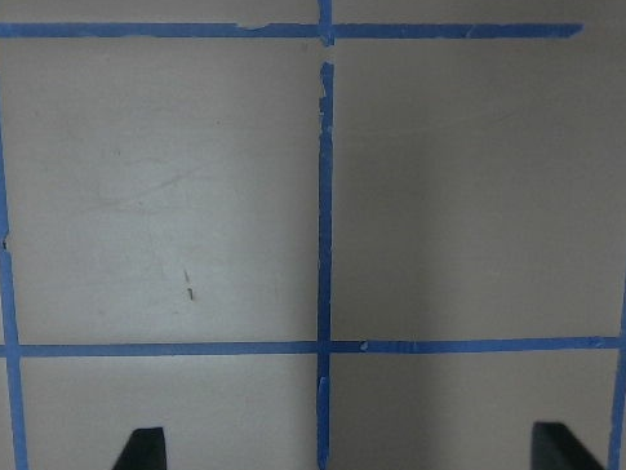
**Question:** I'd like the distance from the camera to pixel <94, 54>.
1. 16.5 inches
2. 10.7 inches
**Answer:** 1.

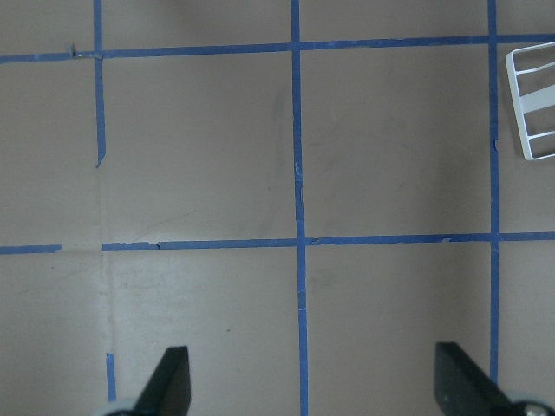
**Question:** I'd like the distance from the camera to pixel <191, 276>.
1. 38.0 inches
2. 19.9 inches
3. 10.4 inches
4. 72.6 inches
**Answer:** 2.

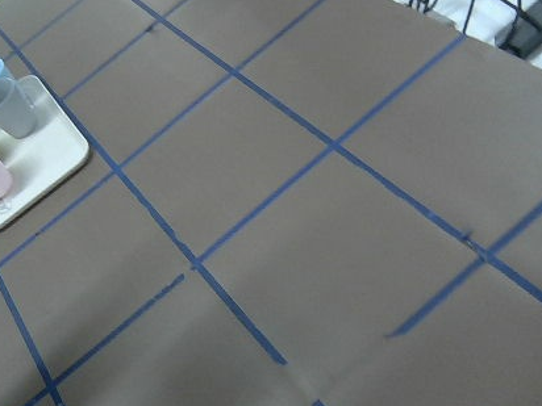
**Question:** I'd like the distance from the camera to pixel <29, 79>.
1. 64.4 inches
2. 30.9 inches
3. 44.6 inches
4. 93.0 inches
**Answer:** 3.

